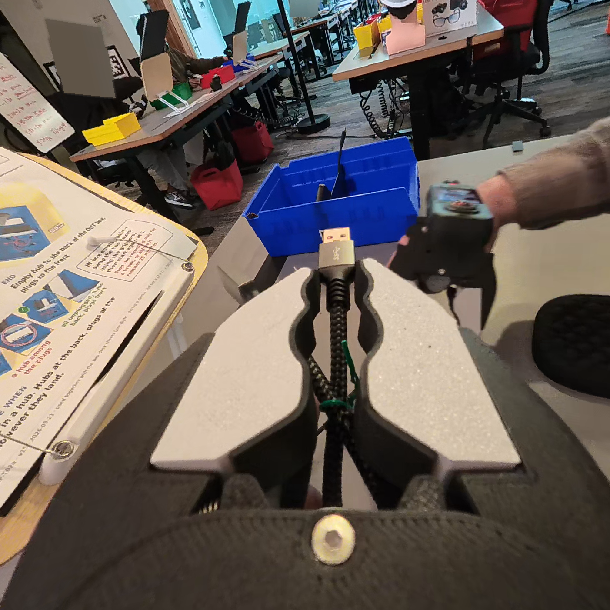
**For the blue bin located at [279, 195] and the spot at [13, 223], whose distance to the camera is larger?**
blue bin located at [279, 195]

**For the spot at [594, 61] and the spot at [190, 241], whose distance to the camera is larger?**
spot at [594, 61]

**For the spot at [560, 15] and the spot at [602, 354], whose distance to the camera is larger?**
spot at [560, 15]

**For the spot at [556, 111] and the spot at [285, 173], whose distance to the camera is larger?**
spot at [556, 111]

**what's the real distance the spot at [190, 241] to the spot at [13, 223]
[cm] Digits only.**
15.0

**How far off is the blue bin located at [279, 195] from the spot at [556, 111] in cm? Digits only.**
278.3

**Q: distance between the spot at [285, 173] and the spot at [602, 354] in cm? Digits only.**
64.2

